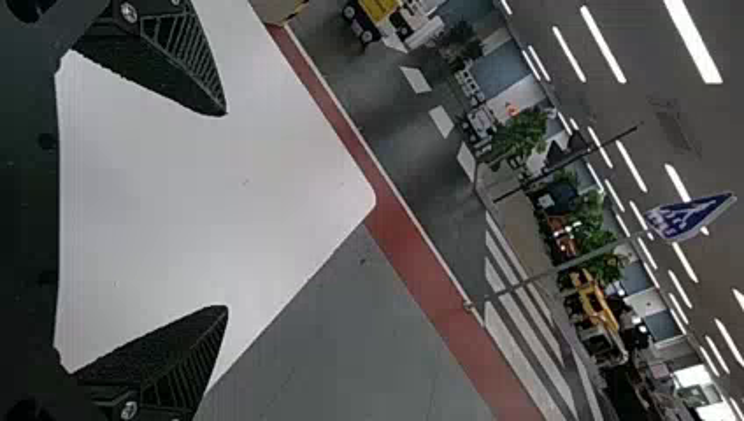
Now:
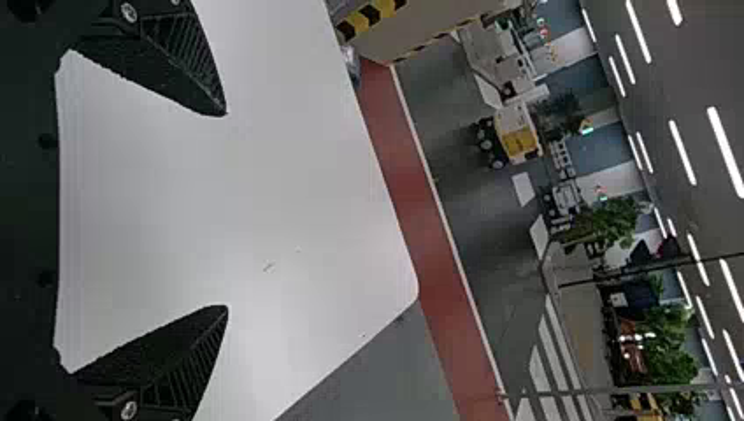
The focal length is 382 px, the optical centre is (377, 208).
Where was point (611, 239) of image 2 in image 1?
[528, 148]
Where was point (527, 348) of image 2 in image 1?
[479, 260]
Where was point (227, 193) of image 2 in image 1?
[190, 125]
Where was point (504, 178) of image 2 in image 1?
[422, 115]
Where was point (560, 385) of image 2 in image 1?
[512, 281]
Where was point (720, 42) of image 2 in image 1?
out of view
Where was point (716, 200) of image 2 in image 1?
[603, 91]
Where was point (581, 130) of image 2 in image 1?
[481, 55]
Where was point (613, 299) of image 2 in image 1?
[541, 201]
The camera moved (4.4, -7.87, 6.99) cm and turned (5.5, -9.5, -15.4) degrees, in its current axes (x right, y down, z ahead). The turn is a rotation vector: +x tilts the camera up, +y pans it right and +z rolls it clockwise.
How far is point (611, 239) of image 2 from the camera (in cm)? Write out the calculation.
Match in image 1: (528, 148)
Lens distortion: small
With the camera's turn undone = (528, 148) rotated by (-5.5, 9.5, 15.4) degrees = (612, 236)
Disparity in y = 236 - 239 = -3 px, too small to triangulate
Estimated depth ≈ 761.2 cm
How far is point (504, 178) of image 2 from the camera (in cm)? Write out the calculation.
Match in image 1: (422, 115)
Lens distortion: small
With the camera's turn undone = (422, 115) rotated by (-5.5, 9.5, 15.4) degrees = (505, 174)
Disparity in y = 174 - 178 = -4 px, too small to triangulate
Estimated depth ≈ 587.7 cm
